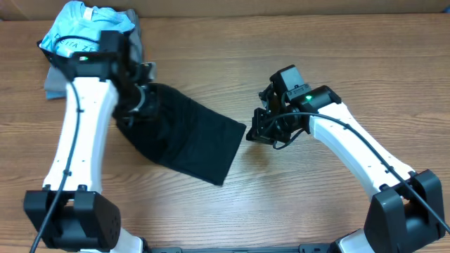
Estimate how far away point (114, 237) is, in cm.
48.3
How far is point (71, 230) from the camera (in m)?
0.447
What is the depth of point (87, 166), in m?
0.434
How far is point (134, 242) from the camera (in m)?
0.654
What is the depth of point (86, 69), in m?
0.499
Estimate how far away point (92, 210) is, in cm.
40.4
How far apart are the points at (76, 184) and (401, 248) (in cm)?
44.7
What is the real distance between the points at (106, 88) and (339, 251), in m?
0.572
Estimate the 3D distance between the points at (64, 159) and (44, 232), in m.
0.103
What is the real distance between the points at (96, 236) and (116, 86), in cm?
23.9
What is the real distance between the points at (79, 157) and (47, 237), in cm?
11.9
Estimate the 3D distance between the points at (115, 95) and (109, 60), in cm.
5.9
